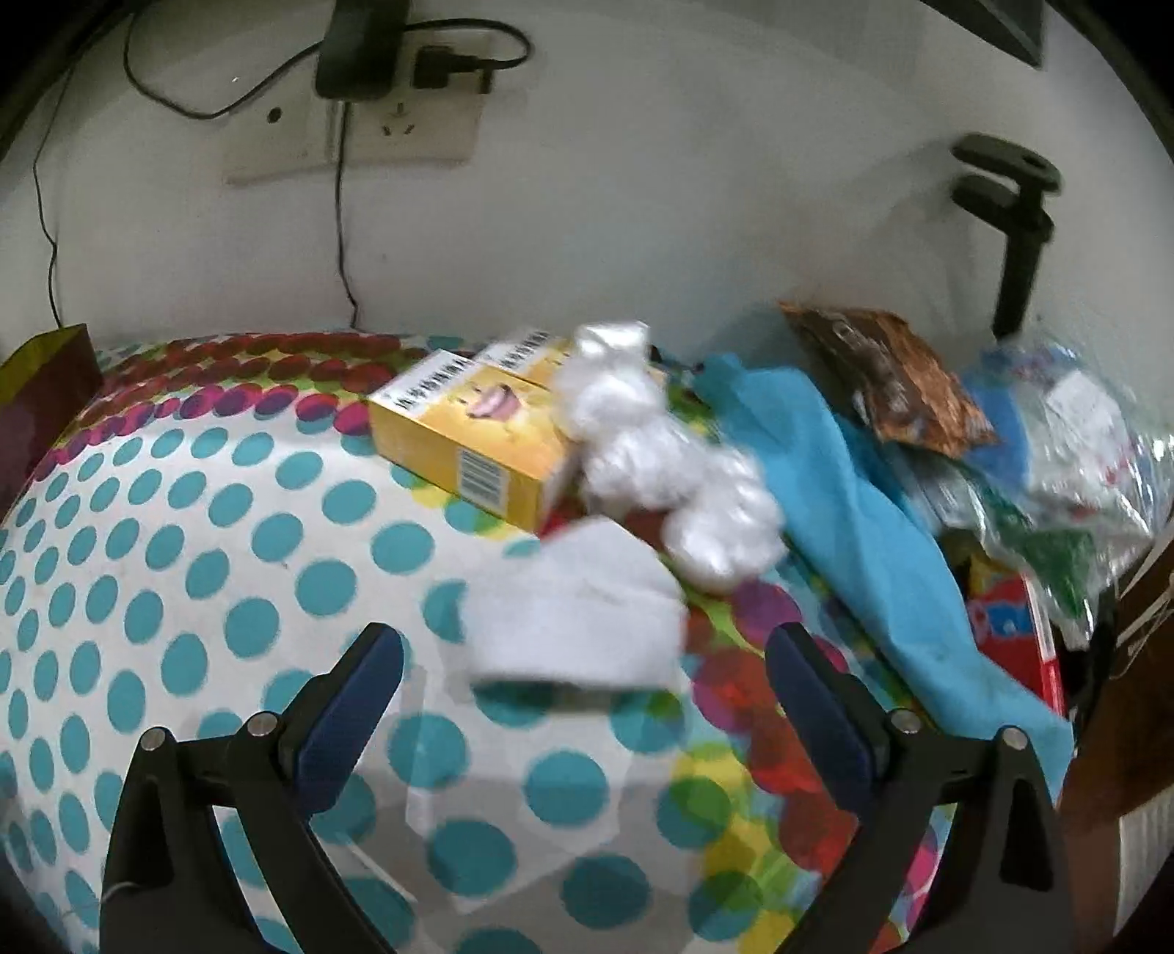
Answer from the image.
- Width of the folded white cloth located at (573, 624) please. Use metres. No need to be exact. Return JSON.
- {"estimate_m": 0.06}
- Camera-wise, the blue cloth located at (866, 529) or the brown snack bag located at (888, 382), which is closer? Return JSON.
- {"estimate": "blue cloth"}
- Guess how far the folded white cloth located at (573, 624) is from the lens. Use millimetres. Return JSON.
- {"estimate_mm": 109}
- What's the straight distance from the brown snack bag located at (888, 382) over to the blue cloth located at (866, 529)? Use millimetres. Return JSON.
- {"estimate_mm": 92}
